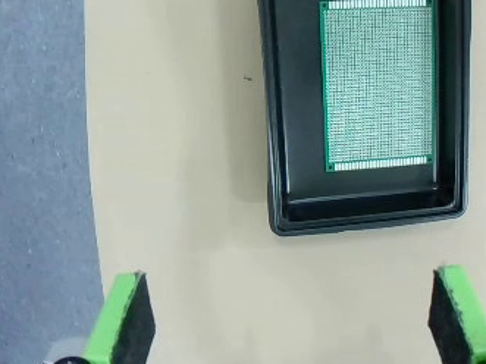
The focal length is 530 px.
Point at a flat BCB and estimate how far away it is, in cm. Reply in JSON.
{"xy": [378, 84], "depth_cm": 36.0}
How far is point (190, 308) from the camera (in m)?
0.393
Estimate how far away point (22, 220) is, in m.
1.262
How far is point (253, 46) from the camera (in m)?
0.350
